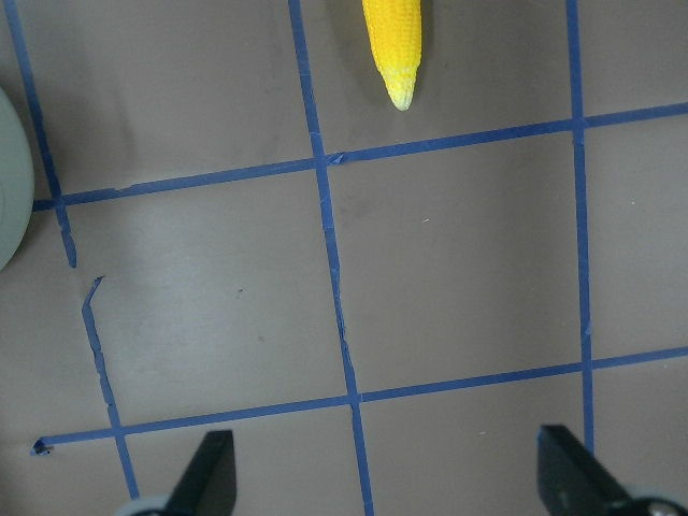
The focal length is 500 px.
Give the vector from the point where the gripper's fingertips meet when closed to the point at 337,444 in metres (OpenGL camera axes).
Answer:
(-0.021, -0.135, -0.360)

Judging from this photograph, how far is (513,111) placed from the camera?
17.72 inches

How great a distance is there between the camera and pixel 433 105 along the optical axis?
0.448m

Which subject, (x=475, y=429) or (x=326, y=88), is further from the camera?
(x=475, y=429)

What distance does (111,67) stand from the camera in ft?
1.430

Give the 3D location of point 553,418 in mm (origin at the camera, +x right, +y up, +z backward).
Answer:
(216, -165, -519)

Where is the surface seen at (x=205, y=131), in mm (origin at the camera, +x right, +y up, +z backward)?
(-126, 115, -449)

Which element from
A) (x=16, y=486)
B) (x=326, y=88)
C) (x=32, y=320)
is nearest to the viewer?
(x=326, y=88)

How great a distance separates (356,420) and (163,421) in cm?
19.8

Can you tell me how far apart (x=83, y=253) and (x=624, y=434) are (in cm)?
57.7

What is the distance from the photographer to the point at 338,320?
1.611 feet

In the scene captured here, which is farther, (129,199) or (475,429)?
(475,429)

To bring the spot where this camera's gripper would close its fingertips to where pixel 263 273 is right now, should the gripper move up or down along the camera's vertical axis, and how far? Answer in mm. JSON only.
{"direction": "up", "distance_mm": 45}

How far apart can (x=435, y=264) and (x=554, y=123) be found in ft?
0.549

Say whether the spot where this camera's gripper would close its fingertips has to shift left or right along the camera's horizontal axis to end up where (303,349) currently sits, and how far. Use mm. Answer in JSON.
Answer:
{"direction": "left", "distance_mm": 54}

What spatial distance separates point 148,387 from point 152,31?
13.22 inches

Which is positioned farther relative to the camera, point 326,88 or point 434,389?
point 434,389

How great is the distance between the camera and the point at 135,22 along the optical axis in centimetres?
42.8

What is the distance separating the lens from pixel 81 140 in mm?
449

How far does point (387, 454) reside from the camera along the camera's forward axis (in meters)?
0.524

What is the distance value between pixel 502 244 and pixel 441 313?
0.291 feet

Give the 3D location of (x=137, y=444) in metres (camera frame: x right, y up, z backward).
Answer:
(-0.216, -0.192, -0.517)

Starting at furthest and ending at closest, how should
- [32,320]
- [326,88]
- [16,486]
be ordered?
[16,486] > [32,320] > [326,88]

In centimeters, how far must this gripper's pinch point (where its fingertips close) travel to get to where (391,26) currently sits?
33.5

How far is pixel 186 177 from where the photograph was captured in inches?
18.03

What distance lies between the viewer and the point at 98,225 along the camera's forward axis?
1.529 ft

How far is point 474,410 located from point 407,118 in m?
0.300
